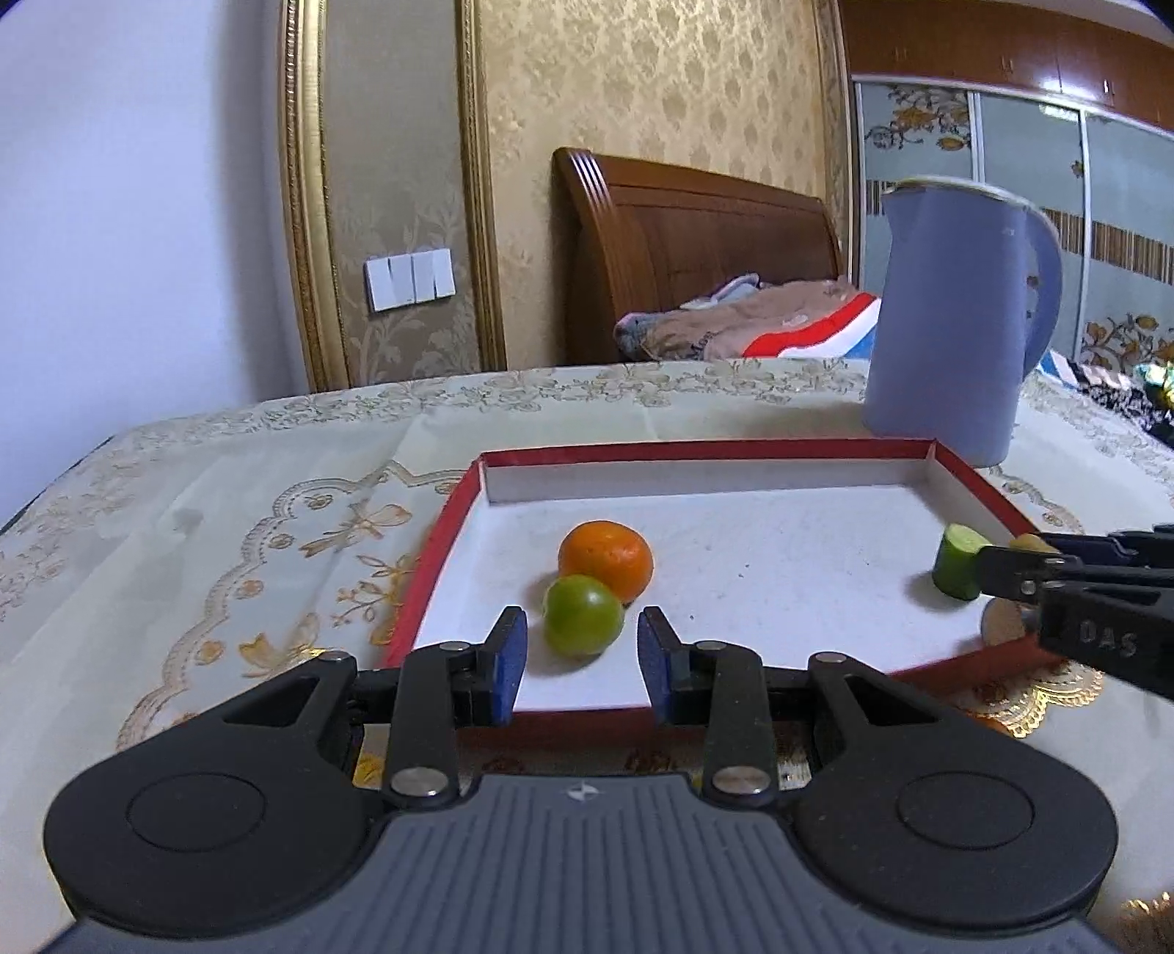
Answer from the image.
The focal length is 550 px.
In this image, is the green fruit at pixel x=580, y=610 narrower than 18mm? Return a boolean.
False
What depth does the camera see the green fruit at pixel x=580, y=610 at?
215mm or so.
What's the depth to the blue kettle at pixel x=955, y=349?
Close to 352mm.
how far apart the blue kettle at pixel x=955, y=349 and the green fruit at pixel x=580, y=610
Roughly 362mm in a straight line.
